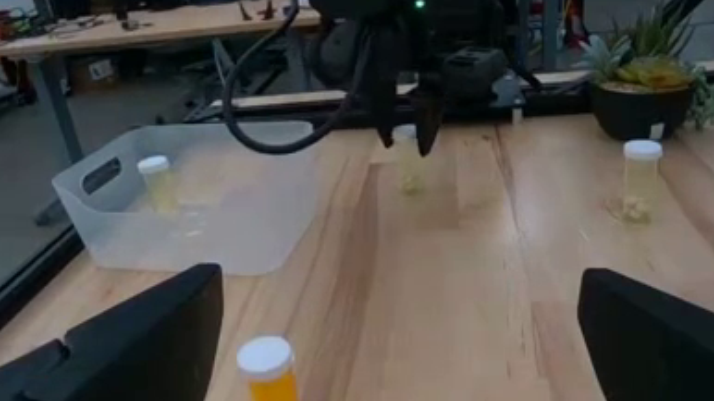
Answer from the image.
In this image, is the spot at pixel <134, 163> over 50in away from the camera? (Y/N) N.
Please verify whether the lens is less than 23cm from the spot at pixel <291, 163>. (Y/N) N.
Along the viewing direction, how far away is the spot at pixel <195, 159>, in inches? Around 23.5in.
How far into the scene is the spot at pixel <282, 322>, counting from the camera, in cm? Around 41.3cm.
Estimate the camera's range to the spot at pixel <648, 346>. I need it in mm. Around 87mm.
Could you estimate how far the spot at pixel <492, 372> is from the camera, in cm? Around 34.5cm.
